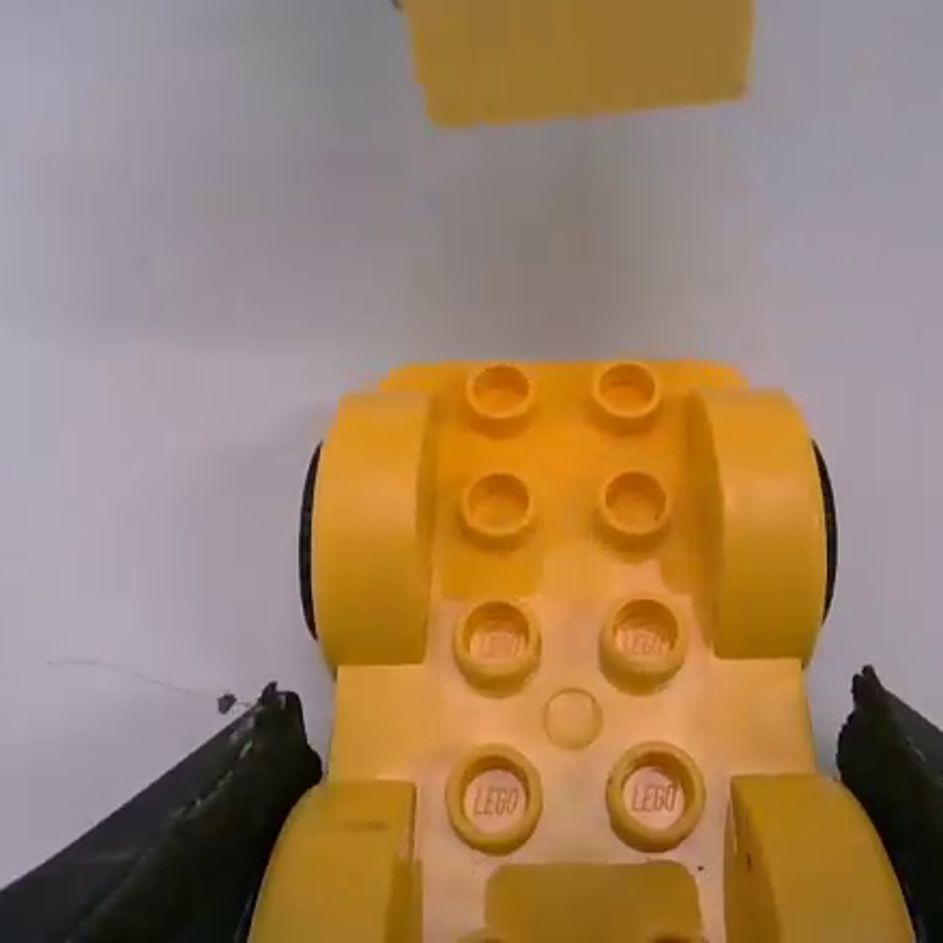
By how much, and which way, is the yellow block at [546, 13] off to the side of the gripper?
left by 0.002 m
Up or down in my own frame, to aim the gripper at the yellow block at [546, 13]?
up
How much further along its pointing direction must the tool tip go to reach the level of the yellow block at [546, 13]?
0.024 m
